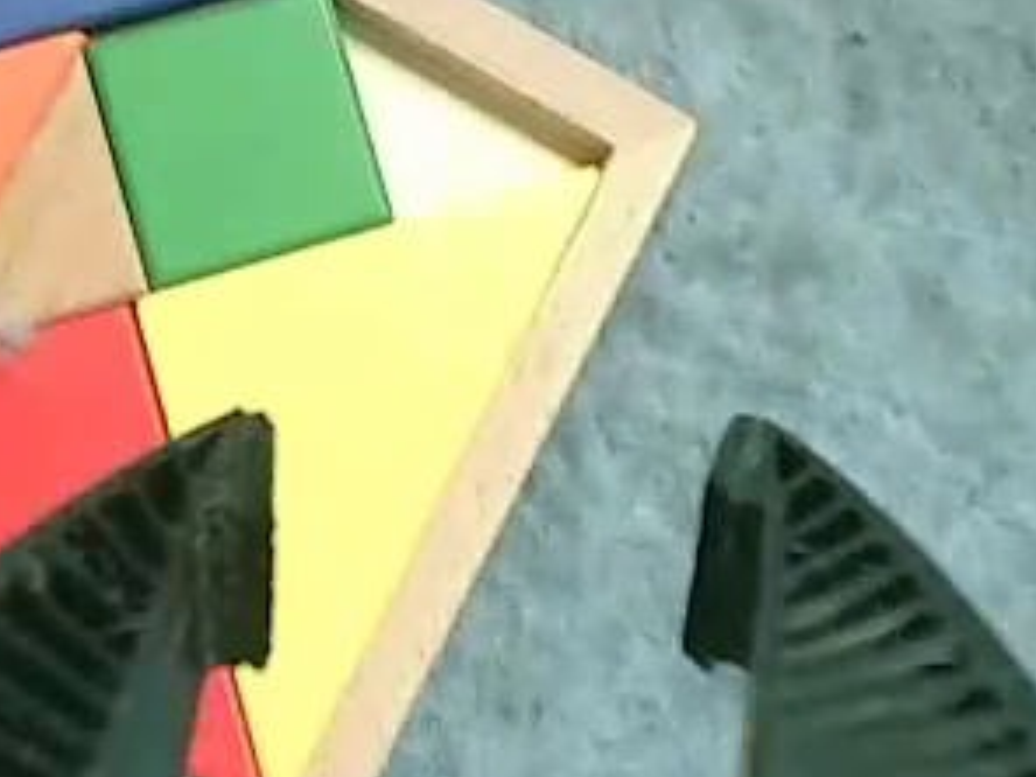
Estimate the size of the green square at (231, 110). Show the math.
True span ~ 3.6 cm
Edges: (204, 10), (271, 253)
Span in pixels = sqrt((271 - 204)**2 + (253 - 10)**2) = 252 px
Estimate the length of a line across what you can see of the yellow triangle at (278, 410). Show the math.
True span ~ 4.5 cm
Edges: (149, 345), (440, 492)
Span in pixels = sqrt((440 - 149)**2 + (492 - 345)**2) = 326 px
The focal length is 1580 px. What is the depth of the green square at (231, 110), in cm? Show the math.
Distance = focal length * true span / span in pixels = 1580 * 3.6 / 252 = 22.6 cm
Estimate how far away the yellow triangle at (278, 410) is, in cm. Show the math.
Distance = focal length * true span / span in pixels = 1580 * 4.5 / 326 = 21.8 cm
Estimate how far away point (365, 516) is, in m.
0.218
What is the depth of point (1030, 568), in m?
0.235
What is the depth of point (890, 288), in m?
0.240
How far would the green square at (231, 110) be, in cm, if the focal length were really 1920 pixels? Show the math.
Distance = focal length * true span / span in pixels = 1920 * 3.6 / 252 = 27.4 cm
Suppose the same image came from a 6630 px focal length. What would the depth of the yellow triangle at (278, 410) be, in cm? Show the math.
Distance = focal length * true span / span in pixels = 6630 * 4.5 / 326 = 91.5 cm
